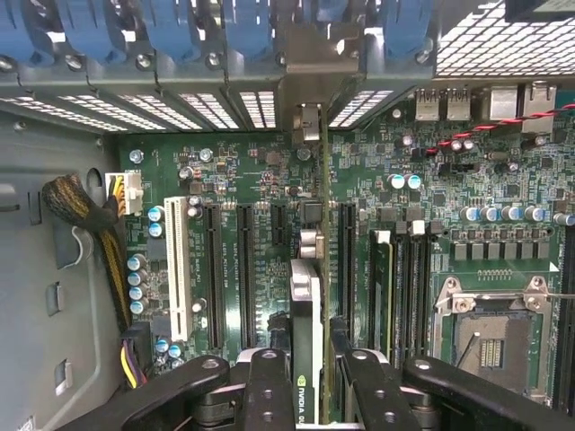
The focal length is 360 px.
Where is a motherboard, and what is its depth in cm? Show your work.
Location: (447, 240)
Edges: (125, 225), (562, 260)
Apparent size = √((562 − 125)² + (260 − 225)²) = 438 px
Actual size ≈ 27.5 cm
Depth = focal length × actual size ÷ apparent size = 360 × 27.5 ÷ 438 = 22.6 cm
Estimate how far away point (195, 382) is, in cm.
8.4
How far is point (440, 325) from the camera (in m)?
0.23
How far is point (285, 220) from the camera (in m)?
0.21
